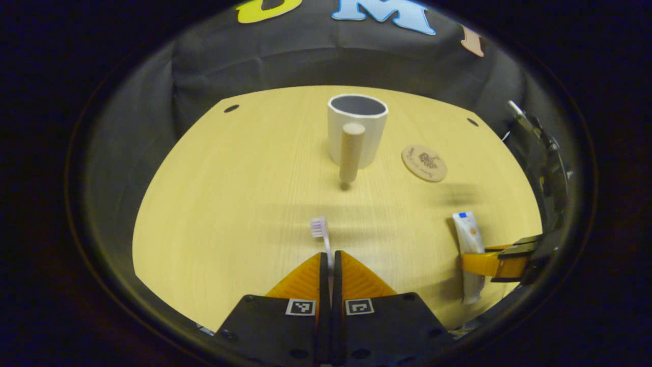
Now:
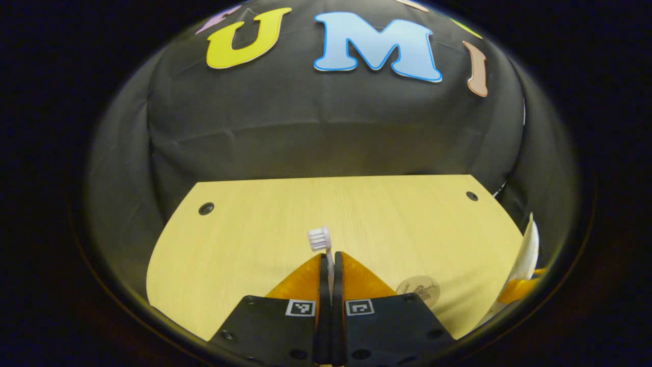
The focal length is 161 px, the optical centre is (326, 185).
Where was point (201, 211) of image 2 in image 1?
[227, 110]
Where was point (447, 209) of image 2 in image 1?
[447, 121]
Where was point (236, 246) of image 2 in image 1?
[260, 121]
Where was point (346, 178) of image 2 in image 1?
[357, 89]
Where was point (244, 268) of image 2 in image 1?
[264, 131]
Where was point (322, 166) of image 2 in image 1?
[337, 80]
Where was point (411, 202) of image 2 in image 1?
[413, 108]
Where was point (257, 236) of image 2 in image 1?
[280, 114]
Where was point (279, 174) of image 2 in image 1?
[300, 87]
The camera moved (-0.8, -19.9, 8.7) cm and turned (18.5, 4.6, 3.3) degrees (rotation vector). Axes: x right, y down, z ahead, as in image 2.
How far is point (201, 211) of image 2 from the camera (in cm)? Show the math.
Same point in image 1: (227, 110)
Lens distortion: too large to triangulate
Depth by eye ≈ 35.5 cm
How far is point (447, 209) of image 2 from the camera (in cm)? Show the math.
Same point in image 1: (447, 121)
Lens distortion: too large to triangulate
Depth by eye ≈ 36.3 cm
